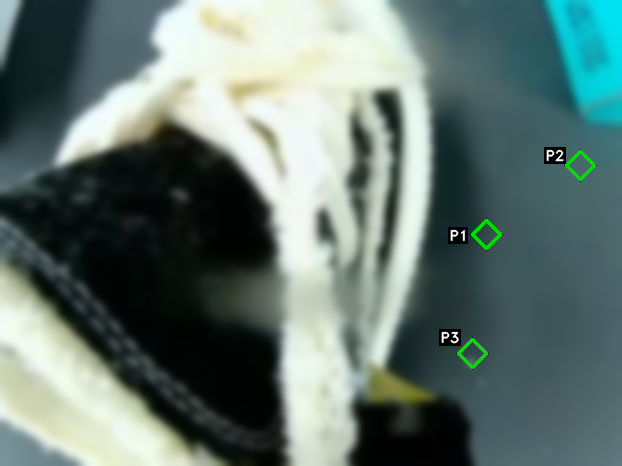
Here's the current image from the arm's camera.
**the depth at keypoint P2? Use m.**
0.175 m from the camera.

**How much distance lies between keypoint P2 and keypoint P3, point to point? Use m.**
Around 0.126 m, point to point.

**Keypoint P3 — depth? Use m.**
Depth: 0.173 m.

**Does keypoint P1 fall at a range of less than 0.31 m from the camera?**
Yes

